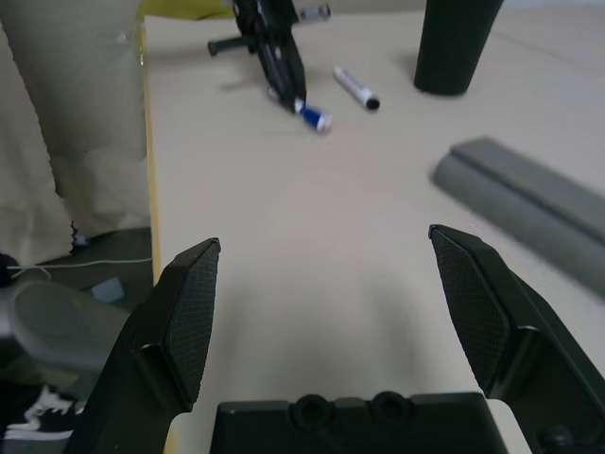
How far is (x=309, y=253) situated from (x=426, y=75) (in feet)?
0.87

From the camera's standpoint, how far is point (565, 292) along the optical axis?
19.0 cm

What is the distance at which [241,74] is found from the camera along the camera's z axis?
40.5cm

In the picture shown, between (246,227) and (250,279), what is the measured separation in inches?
1.58

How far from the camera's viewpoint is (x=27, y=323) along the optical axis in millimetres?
288

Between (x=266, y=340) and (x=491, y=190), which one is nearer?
(x=266, y=340)

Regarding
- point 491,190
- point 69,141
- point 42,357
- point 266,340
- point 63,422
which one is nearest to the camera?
point 266,340

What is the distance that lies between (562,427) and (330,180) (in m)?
0.20

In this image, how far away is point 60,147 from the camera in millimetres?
1003

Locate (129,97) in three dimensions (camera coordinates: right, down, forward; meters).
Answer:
(-0.448, -0.341, 0.979)

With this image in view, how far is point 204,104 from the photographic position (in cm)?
34.5

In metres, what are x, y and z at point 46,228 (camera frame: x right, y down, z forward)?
(-0.696, 0.006, 1.019)

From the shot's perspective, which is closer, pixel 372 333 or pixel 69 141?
pixel 372 333

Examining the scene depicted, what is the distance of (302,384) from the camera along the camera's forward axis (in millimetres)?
152

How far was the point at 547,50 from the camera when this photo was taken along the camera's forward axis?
0.53m

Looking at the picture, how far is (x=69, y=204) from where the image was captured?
3.467 feet

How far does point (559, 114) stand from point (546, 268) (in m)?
0.23

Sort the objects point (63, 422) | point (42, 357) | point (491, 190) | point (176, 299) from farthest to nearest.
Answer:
point (63, 422), point (42, 357), point (491, 190), point (176, 299)

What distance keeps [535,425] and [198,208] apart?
0.654 ft

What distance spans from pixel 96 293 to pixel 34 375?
2.386 feet

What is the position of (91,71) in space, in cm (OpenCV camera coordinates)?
(-51.7, -38.7, 91.9)

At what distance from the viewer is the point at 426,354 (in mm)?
164
